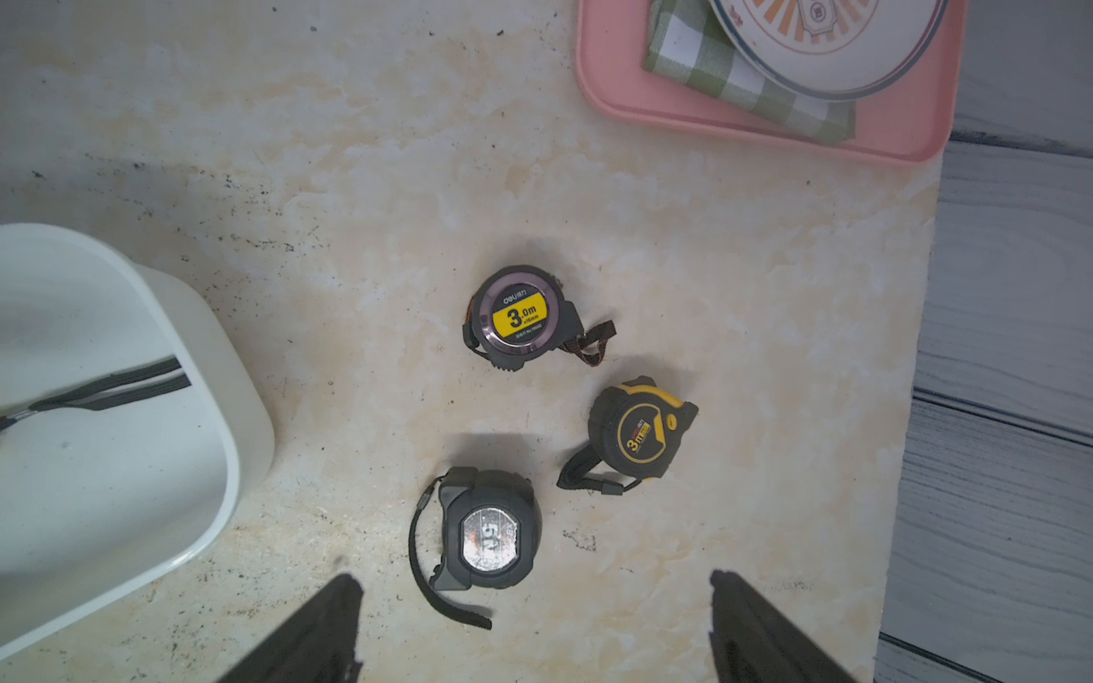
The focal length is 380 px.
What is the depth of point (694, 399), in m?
0.299
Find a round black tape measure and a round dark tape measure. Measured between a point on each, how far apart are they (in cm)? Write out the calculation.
Round black tape measure: pixel (487, 501), depth ≈ 24.0 cm
Round dark tape measure: pixel (639, 420), depth ≈ 25.7 cm
Gap across the image ≈ 10.9 cm
Depth gap = 25.7 - 24.0 = 1.7 cm
Straight-line distance = sqrt(gap across the image^2 + depth gap^2) = sqrt(10.9^2 + 1.7^2) = 11.0 cm
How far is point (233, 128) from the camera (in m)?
0.235
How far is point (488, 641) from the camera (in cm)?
28.8
